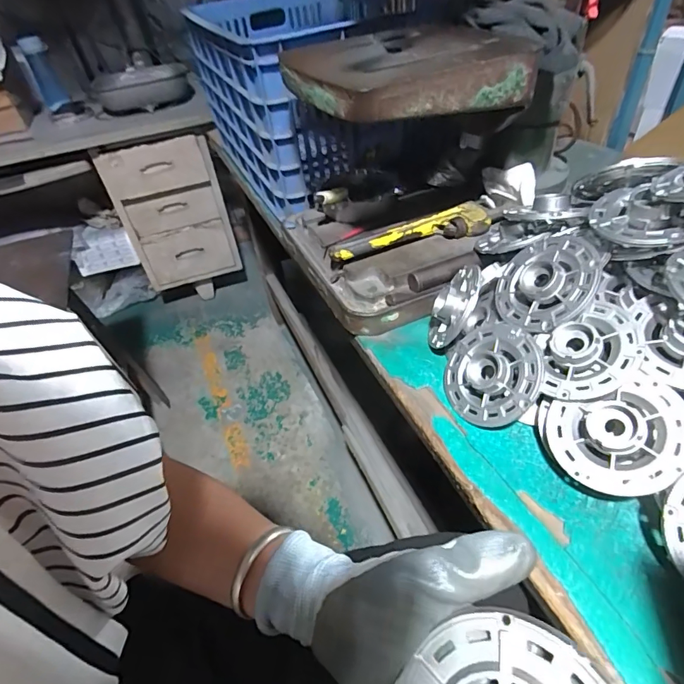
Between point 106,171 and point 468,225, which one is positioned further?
point 106,171

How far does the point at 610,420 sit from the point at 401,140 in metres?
0.59

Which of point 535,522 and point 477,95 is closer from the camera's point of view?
point 535,522

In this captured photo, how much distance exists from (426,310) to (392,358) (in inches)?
3.87

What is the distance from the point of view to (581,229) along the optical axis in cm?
51.5

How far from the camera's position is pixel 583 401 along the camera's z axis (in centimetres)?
41.2

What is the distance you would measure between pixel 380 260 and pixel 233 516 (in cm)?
41.8

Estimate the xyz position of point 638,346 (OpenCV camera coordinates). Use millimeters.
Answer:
(273, 4, 404)

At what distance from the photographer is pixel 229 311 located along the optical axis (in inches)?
70.87

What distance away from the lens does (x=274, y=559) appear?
26.9 centimetres

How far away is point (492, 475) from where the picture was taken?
1.431 ft

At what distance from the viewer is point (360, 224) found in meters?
0.69

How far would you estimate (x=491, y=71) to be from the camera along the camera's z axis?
0.48 metres

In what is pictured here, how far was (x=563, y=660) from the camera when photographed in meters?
0.19

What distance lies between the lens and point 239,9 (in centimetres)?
109.3

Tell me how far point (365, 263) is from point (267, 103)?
1.031 feet

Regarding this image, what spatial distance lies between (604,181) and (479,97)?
0.555 ft

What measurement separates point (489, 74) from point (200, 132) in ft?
3.89

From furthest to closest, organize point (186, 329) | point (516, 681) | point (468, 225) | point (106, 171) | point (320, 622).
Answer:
point (186, 329) > point (106, 171) > point (468, 225) > point (320, 622) > point (516, 681)

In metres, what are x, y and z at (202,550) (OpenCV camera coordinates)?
(-0.092, 0.138, 0.290)

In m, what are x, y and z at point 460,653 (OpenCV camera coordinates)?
(0.058, 0.152, 0.214)

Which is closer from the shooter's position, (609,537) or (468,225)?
(609,537)

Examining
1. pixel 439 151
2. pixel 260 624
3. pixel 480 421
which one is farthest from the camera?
pixel 439 151
